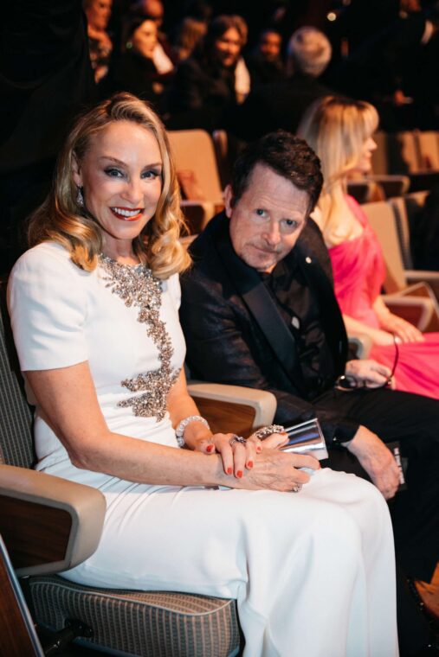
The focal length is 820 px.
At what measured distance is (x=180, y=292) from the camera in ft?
6.84

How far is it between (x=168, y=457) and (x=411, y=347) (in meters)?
1.37

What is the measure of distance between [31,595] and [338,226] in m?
1.82

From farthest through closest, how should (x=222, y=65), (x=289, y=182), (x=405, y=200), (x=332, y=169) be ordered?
(x=222, y=65) → (x=405, y=200) → (x=332, y=169) → (x=289, y=182)

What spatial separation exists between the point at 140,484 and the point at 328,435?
0.57m

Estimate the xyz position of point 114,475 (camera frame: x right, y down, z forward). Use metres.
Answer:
(-0.22, 0.30, 1.68)

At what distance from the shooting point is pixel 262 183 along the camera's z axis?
7.04 feet

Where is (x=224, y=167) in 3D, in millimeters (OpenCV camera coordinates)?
(33, -1030, 5207)

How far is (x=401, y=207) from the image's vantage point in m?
4.21

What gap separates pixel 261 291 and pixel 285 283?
0.19 metres

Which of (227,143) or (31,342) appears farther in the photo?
(227,143)

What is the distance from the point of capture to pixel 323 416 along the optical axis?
2.15m

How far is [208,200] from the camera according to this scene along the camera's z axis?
15.5 ft

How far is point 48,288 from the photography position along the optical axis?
5.41ft

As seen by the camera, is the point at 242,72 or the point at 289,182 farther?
the point at 242,72

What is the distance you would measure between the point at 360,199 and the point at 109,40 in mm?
1847

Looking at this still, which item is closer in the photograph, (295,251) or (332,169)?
(295,251)

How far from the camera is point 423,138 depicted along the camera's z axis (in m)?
6.95

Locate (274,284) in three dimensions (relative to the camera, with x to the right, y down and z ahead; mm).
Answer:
(157, -126, 2355)

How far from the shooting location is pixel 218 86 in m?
5.73

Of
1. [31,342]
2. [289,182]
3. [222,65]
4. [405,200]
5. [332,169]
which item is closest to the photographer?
[31,342]

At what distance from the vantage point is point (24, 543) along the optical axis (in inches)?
62.1

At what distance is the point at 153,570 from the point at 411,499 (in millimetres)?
970
